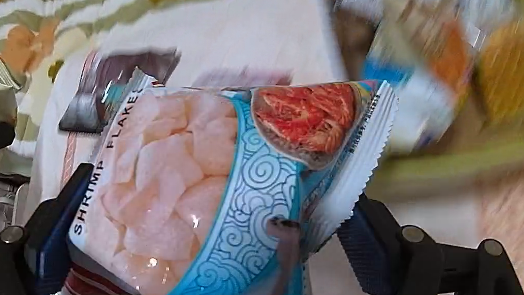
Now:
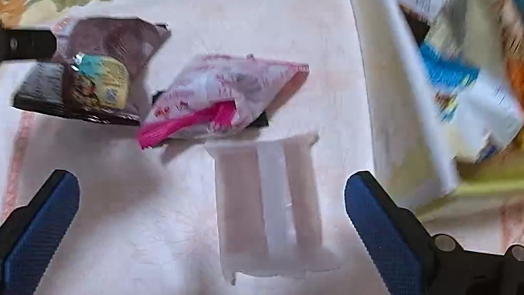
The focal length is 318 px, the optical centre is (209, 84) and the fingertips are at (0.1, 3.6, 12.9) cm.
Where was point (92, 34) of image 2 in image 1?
[115, 68]
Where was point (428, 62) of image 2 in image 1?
[372, 65]
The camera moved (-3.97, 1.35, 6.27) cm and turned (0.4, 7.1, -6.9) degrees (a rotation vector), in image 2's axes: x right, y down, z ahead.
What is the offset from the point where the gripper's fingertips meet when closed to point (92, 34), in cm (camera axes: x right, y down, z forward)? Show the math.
In image 1: (115, 68)
Lens distortion: too large to triangulate
Estimated depth ≈ 25.8 cm
Right of the camera ≈ -10.0 cm
Down from the camera ≈ -4.2 cm
Offset = (right, down, depth) − fingertips = (-10.0, -4.2, 25.8) − (0.1, 3.6, 12.9) = (-10.1, -7.8, 12.9) cm
Between the fingers? no
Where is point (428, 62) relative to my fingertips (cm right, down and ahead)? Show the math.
In image 1: (372, 65)
Lens distortion: too large to triangulate
Estimated depth ≈ 15.3 cm
Right of the camera ≈ 12.8 cm
Down from the camera ≈ -1.3 cm
Offset = (right, down, depth) − fingertips = (12.8, -1.3, 15.3) − (0.1, 3.6, 12.9) = (12.7, -4.9, 2.4) cm
Between the fingers? no
